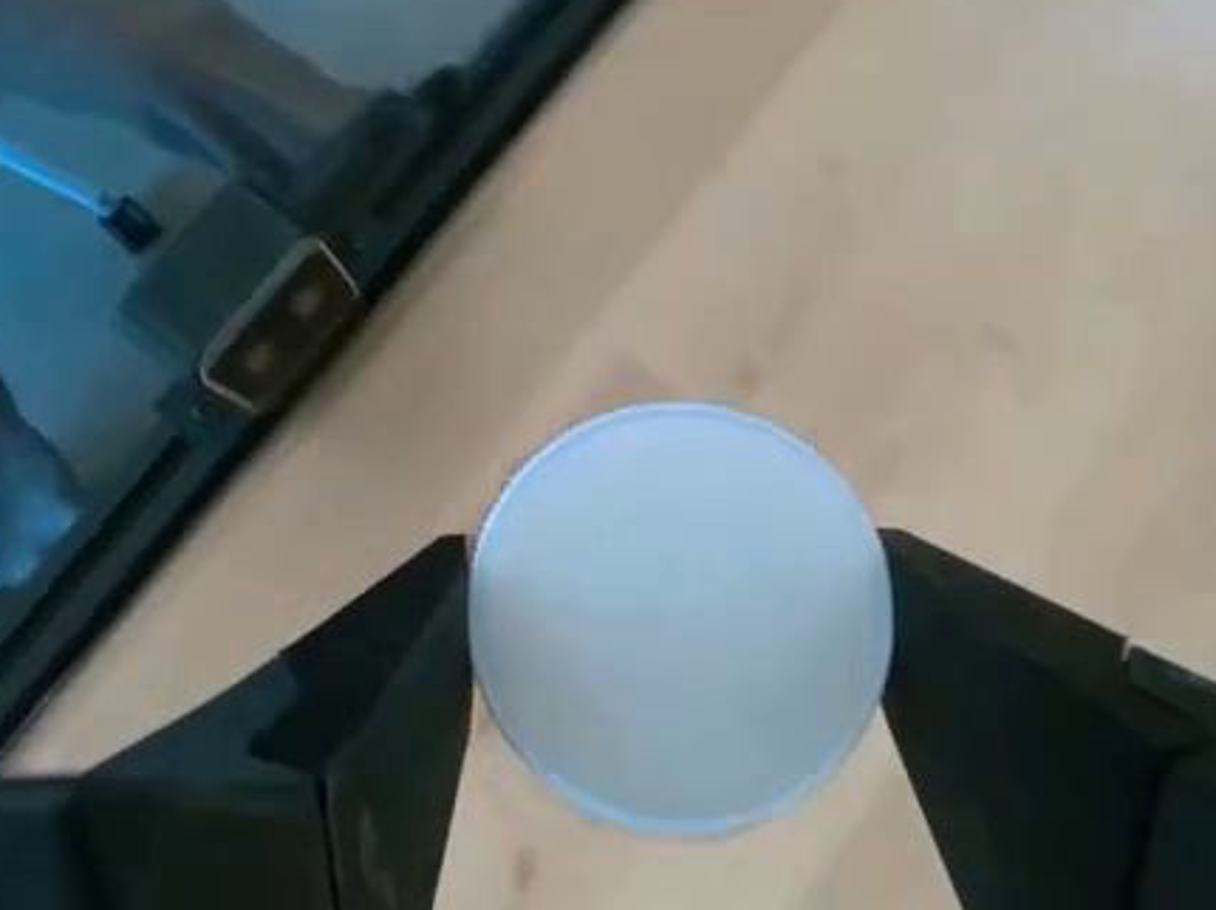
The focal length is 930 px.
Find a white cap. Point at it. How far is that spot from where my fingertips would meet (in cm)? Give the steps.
Where the fingertips would meet: pixel (675, 575), depth ≈ 10.9 cm
White cap: pixel (682, 583), depth ≈ 9.4 cm
Ahead = object depth - fingertip depth = 9.4 - 10.9 = -1.5 cm
Right of the fingertips ≈ -0.1 cm
Down from the fingertips ≈ -0.2 cm
Straight-line distance = √(ahead² + right² + down²) = √((-1.5)² + (-0.1)² + (-0.2)²) = 1.5 cm
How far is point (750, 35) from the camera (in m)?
0.280
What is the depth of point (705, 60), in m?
0.279
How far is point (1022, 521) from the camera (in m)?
0.262
